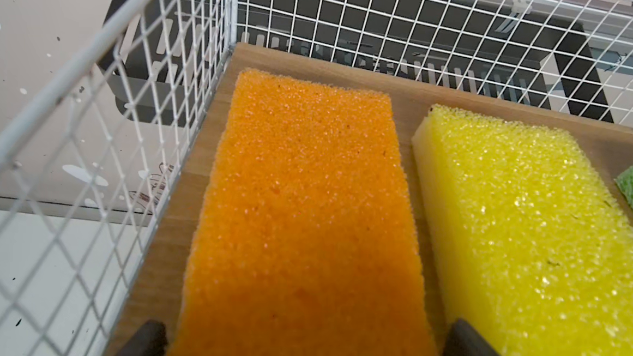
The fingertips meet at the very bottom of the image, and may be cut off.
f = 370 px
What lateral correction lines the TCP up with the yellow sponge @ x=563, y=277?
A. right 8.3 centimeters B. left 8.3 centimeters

A. right 8.3 centimeters

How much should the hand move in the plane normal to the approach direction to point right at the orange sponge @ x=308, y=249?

Right 0.2 centimeters, up 1.5 centimeters.

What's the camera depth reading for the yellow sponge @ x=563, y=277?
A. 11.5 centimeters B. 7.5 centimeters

A. 11.5 centimeters

